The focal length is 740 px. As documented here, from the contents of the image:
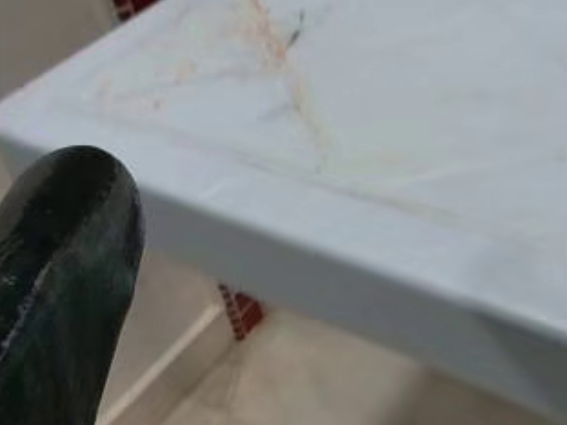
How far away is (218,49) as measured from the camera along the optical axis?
1.237 ft

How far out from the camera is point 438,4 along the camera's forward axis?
1.206 ft

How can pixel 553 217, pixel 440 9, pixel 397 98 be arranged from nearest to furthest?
pixel 553 217 → pixel 397 98 → pixel 440 9

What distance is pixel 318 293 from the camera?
0.26m

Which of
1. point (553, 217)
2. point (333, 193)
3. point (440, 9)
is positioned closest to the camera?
point (553, 217)

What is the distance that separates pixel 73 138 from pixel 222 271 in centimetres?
10.0

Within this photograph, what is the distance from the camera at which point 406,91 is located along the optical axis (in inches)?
12.23

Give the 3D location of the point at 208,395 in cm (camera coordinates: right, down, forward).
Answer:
(-10.9, 26.4, 109.6)

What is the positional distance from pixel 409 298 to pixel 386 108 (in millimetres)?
100

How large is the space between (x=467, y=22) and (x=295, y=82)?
90mm

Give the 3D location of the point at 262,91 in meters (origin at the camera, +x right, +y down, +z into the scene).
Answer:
(-0.009, -0.056, 0.335)

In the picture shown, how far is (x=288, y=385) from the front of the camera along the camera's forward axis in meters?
1.07

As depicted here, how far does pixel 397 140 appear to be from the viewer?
285mm

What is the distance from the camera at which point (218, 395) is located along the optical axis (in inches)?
42.98

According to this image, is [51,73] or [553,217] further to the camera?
[51,73]

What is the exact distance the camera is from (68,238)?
0.08 m

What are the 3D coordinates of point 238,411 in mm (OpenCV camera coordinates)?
(-62, 279, 1062)

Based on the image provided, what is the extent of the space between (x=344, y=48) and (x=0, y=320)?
1.000 ft

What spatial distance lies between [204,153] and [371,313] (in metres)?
0.10

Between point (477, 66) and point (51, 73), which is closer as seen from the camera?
point (477, 66)

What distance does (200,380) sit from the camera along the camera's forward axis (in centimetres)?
111.5

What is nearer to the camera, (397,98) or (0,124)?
(397,98)

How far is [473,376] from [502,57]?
0.15 metres
